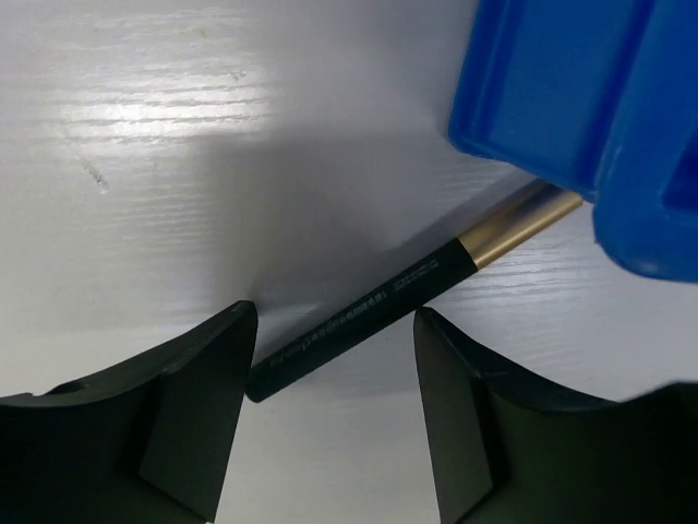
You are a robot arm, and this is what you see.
point <51, 250> distance from viewpoint - 136 millimetres
point <503, 438> depth value - 62 millimetres
farther from viewpoint point <216, 162> vs point <567, 402> - point <216, 162>
point-to-point distance point <51, 250>–point <27, 71> - 53 millimetres
